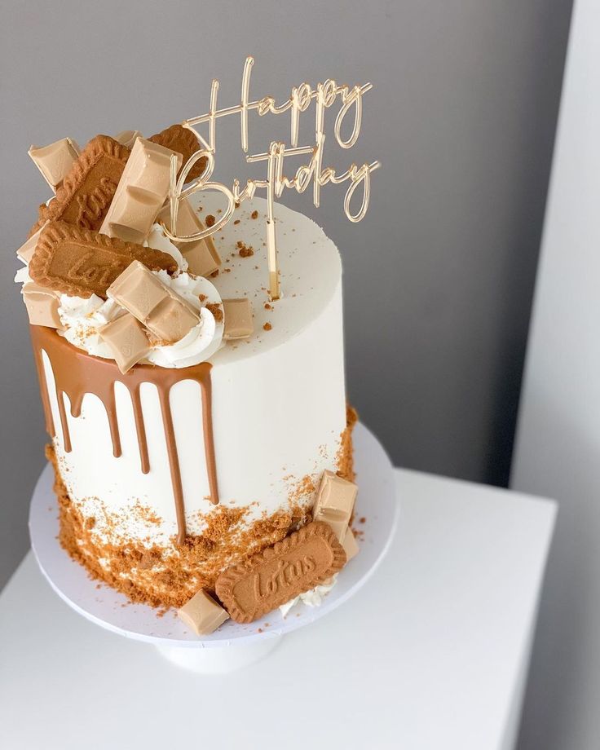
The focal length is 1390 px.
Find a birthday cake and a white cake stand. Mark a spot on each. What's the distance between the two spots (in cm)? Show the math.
Birthday cake: at (191, 381), depth: about 61.9 cm
White cake stand: at (231, 633), depth: about 67.8 cm
Gap across the image: about 12.4 cm
Depth gap = 67.8 - 61.9 = 5.9 cm
Straight-line distance = sqrt(gap across the image^2 + depth gap^2) = sqrt(12.4^2 + 5.9^2) = 13.7 cm
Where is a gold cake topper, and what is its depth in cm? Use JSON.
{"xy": [275, 156], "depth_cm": 63.0}
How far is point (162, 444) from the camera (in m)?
0.636
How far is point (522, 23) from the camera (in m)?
0.890
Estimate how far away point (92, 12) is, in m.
0.754
